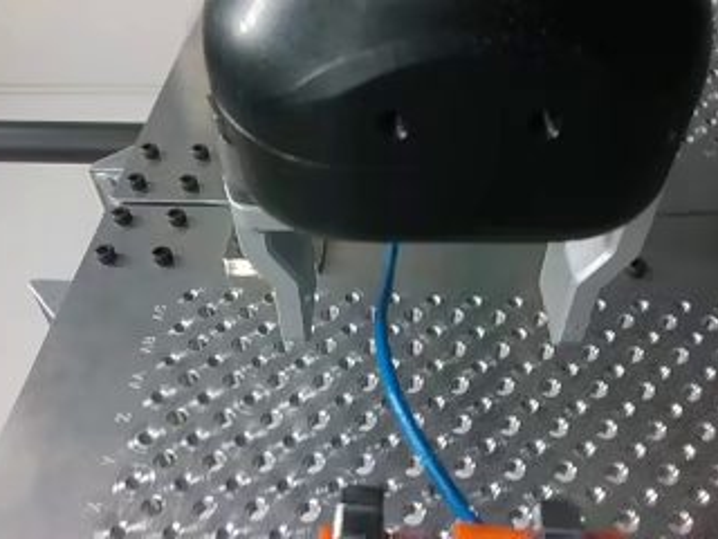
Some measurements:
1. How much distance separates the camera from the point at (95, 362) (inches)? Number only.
12
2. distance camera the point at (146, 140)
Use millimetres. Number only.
431
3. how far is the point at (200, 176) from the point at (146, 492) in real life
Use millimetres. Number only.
199
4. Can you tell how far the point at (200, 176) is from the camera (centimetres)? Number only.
41
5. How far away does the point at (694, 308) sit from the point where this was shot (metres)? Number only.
0.32
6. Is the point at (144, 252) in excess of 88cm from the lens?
No
